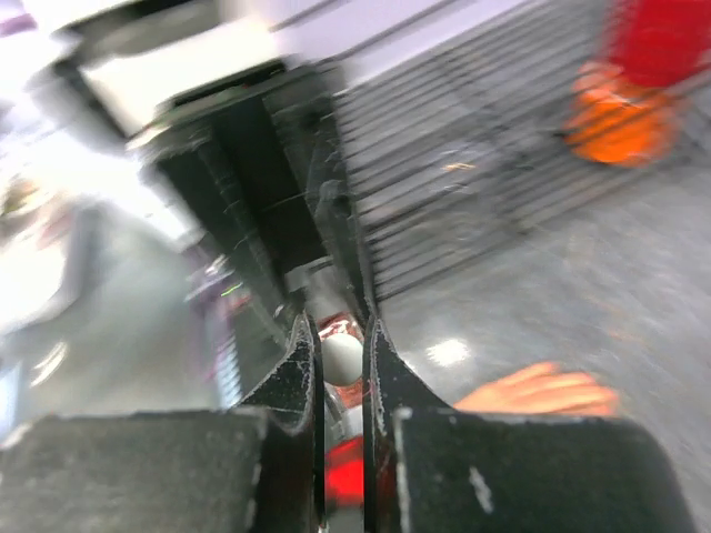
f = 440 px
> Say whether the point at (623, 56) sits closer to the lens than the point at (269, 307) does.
No
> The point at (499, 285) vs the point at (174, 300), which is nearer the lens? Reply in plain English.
the point at (499, 285)
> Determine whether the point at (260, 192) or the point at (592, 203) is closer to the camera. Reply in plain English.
The nearer one is the point at (260, 192).
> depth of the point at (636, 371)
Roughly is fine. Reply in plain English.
Looks like 42 cm.
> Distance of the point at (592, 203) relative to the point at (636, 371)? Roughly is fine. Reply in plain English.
Close to 19 cm.
